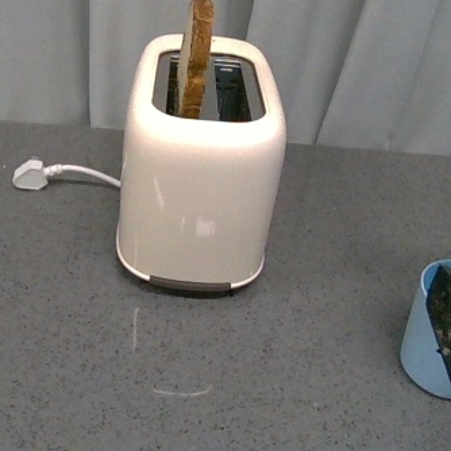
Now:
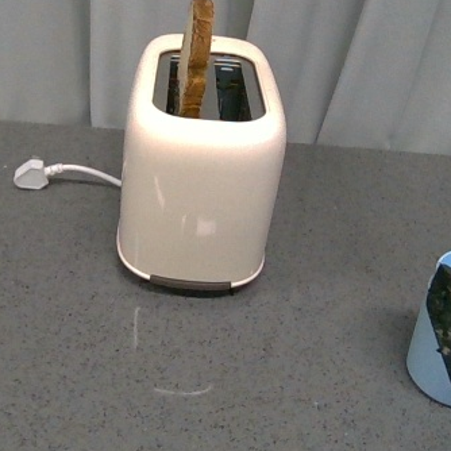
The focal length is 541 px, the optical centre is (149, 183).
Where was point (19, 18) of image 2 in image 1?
[18, 18]
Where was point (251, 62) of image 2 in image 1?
[251, 63]
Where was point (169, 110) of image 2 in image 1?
[168, 110]
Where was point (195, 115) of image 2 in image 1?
[194, 116]
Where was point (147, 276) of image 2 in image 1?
[147, 276]
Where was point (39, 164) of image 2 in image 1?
[39, 164]
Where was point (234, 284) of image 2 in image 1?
[233, 285]
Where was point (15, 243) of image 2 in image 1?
[14, 244]
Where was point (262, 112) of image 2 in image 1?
[262, 113]
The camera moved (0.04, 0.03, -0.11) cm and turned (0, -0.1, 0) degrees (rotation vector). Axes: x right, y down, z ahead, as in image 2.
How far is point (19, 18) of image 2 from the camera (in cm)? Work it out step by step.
In image 1: (18, 18)
Lens distortion: small
Without the rotation = (18, 18) rotated by (0, 0.1, 0) degrees = (19, 18)
Parallax in x = 19 - 19 = 0 px, too small to triangulate
Depth by eye ≈ 67.8 cm
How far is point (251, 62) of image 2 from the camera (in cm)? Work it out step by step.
In image 1: (251, 63)
Lens distortion: small
Without the rotation = (251, 63) rotated by (0, 0.1, 0) degrees = (252, 63)
Parallax in x = 252 - 251 = 1 px, too small to triangulate
Depth by eye ≈ 51.9 cm
